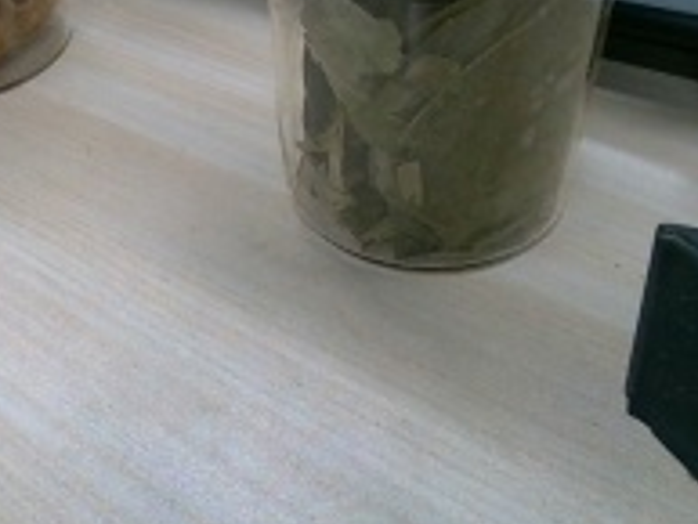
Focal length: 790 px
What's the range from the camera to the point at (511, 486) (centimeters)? 13.8 centimeters.
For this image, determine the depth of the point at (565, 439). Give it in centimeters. 14.4 centimeters.
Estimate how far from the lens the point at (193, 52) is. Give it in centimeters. 23.0 centimeters.
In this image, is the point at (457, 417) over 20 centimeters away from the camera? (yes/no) No.
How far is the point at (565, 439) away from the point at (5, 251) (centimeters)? 12.4 centimeters.
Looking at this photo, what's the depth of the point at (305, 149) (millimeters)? 159 millimeters.
